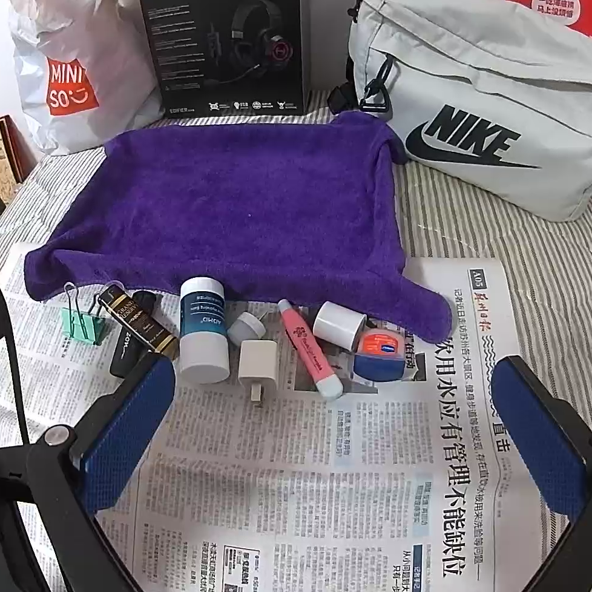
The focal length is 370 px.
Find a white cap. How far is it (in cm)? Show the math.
Position in the image: (338, 322)
Opposite edges: (315, 316), (358, 334)
Size in pixels = sqrt((358 - 315)**2 + (334 - 316)**2) = 47 px
Real size ~ 3.3 cm
Depth = focal length * real size / size in pixels = 370 * 3.3 / 47 = 26.0 cm
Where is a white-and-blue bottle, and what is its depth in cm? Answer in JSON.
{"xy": [204, 327], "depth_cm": 24.4}
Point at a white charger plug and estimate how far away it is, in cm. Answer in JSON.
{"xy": [258, 364], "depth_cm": 23.6}
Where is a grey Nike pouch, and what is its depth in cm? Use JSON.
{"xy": [519, 105], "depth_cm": 30.3}
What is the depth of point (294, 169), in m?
0.397
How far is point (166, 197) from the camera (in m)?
0.372
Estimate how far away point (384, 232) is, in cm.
30.5
